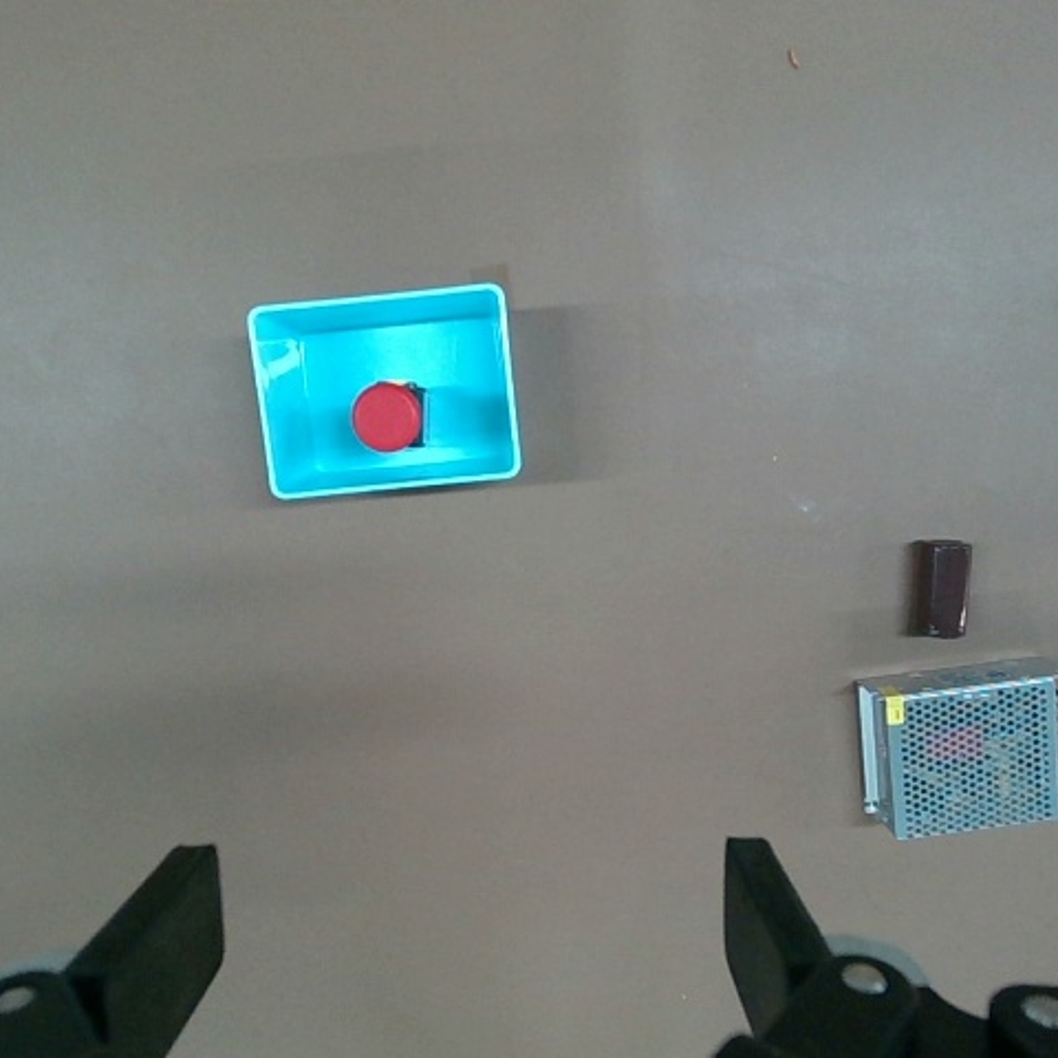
How wide does the red button @ x=389, y=406 measure in cm?
Answer:
3.7 cm
What is the distance between the camera and the red button @ x=389, y=406 in cm?
Answer:
46.9 cm
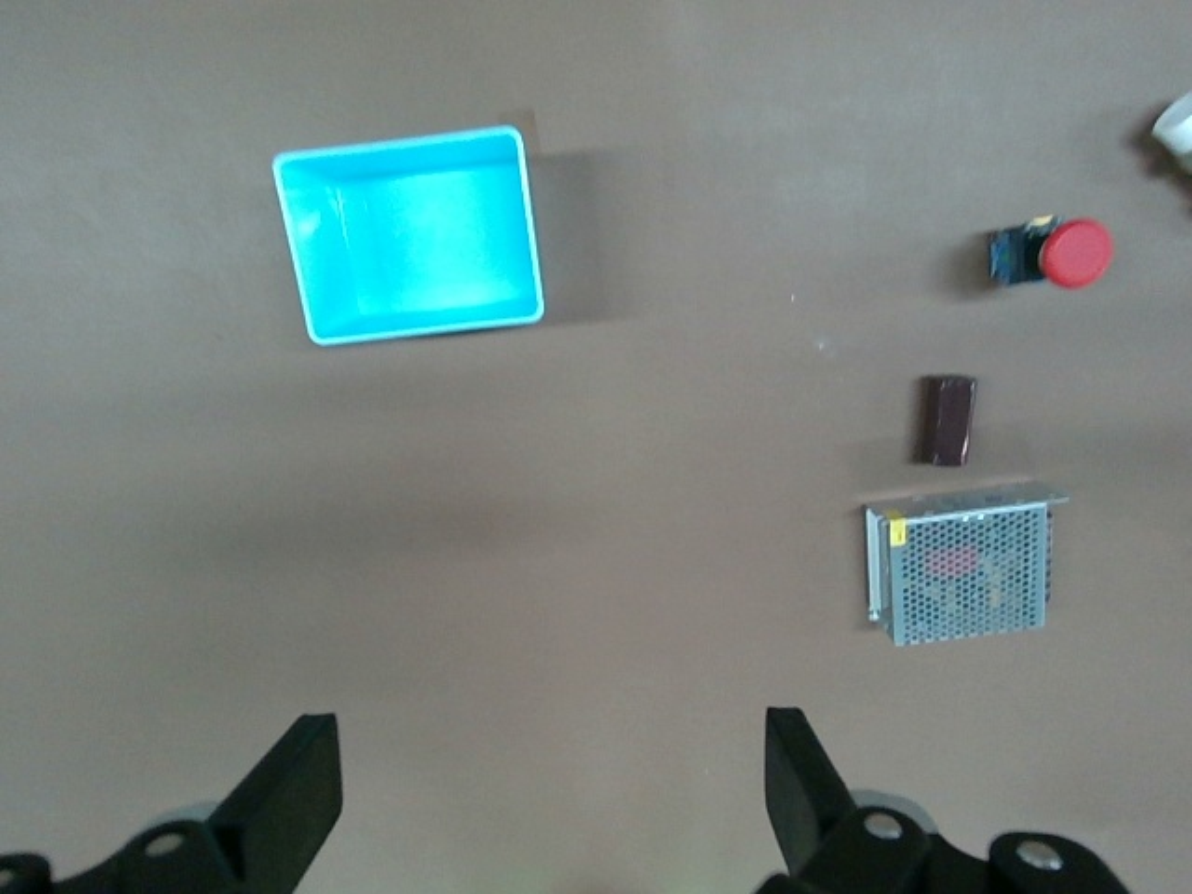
What is the distance between the camera and the red button @ x=1077, y=252 in cm?
Answer:
40.9 cm
